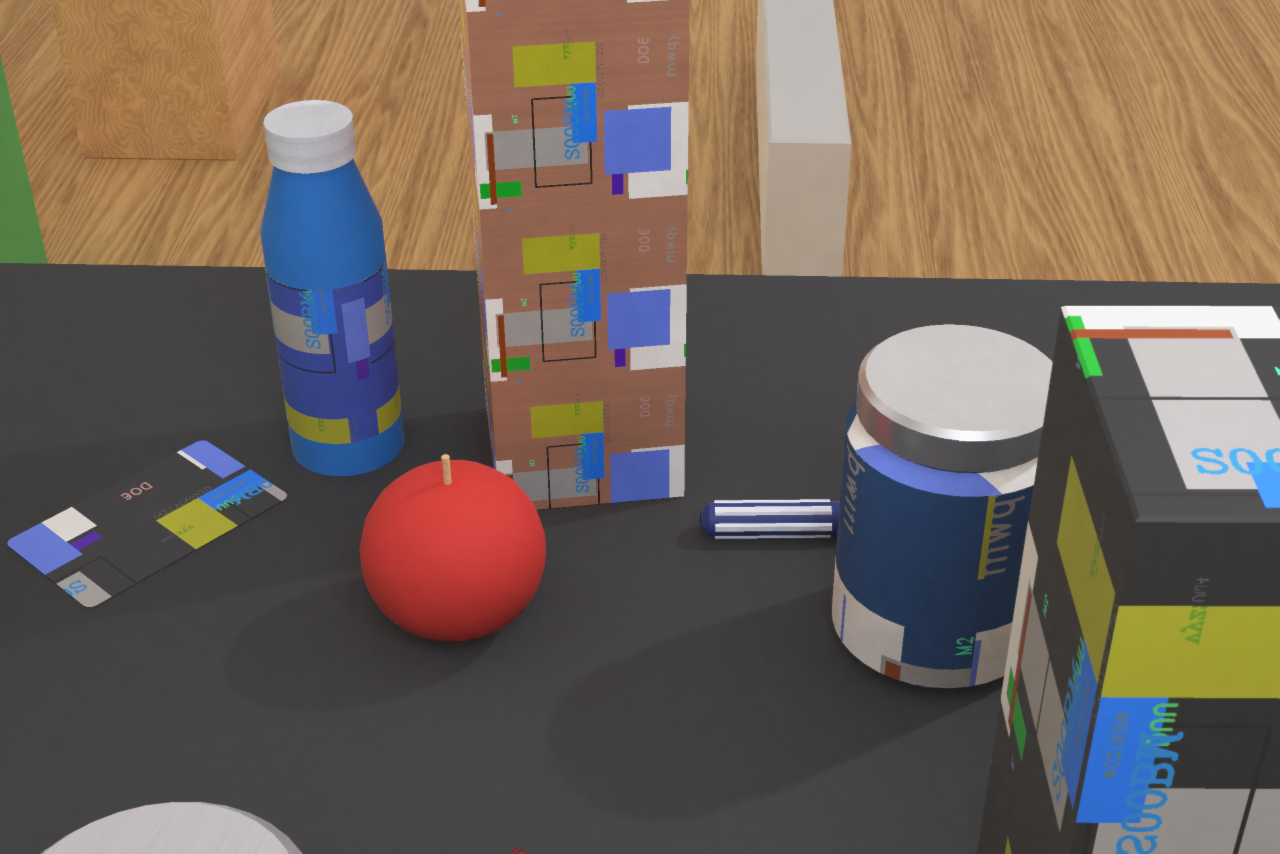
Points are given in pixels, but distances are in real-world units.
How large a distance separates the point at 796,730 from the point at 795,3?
7.401 feet

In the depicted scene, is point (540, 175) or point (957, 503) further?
point (540, 175)

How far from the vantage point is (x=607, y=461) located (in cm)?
63.6

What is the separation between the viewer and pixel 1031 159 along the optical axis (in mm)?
2775

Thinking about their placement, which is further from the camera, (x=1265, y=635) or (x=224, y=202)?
(x=224, y=202)

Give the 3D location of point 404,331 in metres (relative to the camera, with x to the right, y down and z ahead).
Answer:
(-0.099, -0.040, 0.746)

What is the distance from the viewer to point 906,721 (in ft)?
1.824

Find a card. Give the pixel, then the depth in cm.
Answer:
[145, 523], 63.9 cm

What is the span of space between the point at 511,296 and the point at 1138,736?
0.293 meters

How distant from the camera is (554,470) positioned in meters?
0.635

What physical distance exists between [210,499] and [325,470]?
0.043 meters

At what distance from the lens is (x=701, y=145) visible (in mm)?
2822

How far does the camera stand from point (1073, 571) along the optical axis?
379mm

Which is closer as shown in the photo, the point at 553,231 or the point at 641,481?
the point at 553,231

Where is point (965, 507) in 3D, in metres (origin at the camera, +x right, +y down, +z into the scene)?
(0.095, 0.024, 0.518)

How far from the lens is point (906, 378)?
1.740ft

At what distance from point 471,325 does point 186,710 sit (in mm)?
242

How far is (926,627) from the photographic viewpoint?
1.793 ft

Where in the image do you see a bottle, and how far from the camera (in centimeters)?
(329,294), 61.8 centimeters
